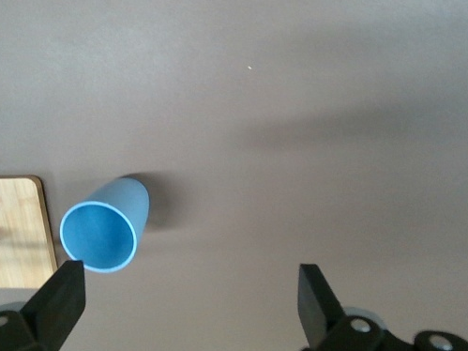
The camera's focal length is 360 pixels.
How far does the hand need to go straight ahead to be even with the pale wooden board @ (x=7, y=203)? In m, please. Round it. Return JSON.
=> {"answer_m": 0.30}
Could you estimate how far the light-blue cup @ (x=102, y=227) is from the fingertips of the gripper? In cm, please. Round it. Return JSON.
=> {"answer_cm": 29}
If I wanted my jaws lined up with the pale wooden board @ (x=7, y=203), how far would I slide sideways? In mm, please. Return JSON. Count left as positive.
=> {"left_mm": 257}
